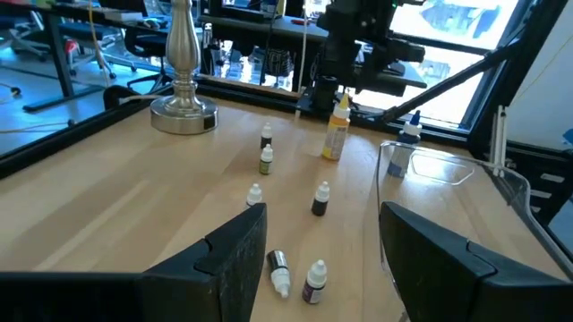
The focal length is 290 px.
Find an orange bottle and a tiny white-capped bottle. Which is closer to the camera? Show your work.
Orange bottle: pixel (338, 123), depth: about 50.0 cm
Tiny white-capped bottle: pixel (265, 169), depth: about 45.3 cm
Comparison: 45.3 < 50.0
Closer to the camera: tiny white-capped bottle
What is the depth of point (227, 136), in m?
0.56
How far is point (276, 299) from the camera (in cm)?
27.3
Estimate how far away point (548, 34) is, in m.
0.56
